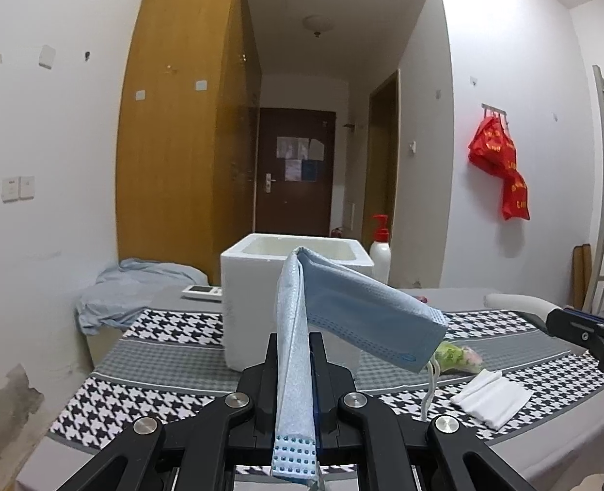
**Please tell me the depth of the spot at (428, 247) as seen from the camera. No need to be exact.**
1.7 m

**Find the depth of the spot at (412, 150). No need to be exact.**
2.0 m

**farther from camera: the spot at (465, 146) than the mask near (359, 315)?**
Yes

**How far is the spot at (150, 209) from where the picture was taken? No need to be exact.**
1.5 m

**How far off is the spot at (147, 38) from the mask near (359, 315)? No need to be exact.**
1.9 m

